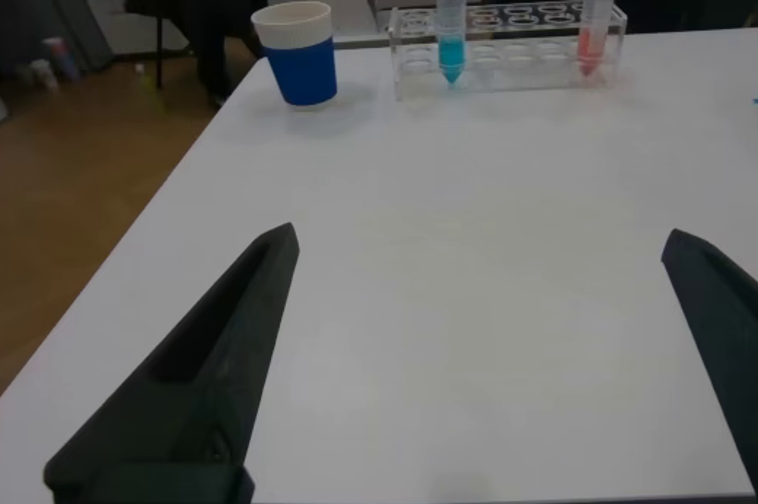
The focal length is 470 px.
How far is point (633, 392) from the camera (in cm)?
24.3
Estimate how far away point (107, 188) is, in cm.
174.5
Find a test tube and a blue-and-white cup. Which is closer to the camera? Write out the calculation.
Test tube: pixel (591, 45), depth ≈ 48.7 cm
Blue-and-white cup: pixel (293, 26), depth ≈ 43.4 cm
Compare the depths: 43.4 < 48.7
Closer to the camera: blue-and-white cup
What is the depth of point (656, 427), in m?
0.228
